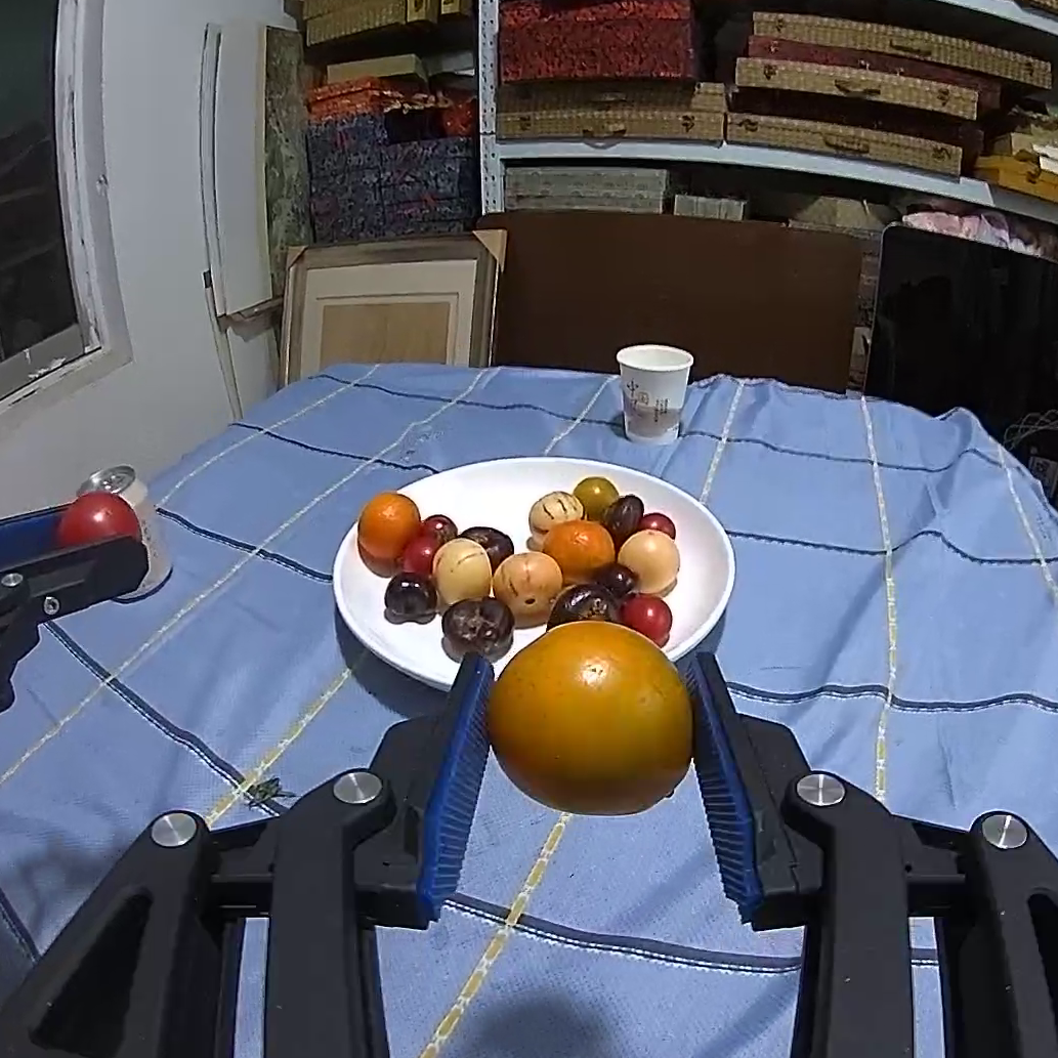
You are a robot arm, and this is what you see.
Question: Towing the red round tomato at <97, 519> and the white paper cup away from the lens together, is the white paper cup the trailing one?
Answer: No.

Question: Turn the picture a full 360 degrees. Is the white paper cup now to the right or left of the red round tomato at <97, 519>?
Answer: Right.

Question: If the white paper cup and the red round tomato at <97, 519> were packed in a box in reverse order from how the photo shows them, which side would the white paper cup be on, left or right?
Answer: Left.

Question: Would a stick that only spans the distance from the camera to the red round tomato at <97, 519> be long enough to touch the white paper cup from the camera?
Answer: No.

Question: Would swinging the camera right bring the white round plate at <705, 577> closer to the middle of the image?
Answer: Yes.

